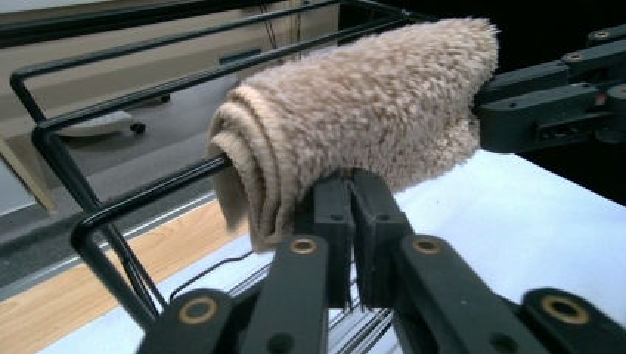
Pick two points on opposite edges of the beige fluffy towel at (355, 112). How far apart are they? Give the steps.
Physical span ≈ 4.7 cm
Opposite edges: (330, 52), (383, 176)
Span in the image = √((383 - 330)² + (176 - 52)²) = 135 px
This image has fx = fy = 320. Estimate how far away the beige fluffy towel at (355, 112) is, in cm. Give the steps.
Depth = focal length × physical span / span in the image = 320 × 4.7 / 135 = 11.1 cm
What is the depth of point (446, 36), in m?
0.136
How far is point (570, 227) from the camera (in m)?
0.418
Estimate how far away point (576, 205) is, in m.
0.450
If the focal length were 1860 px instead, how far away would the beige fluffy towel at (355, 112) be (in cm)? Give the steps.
Depth = focal length × physical span / span in the image = 1860 × 4.7 / 135 = 64.8 cm
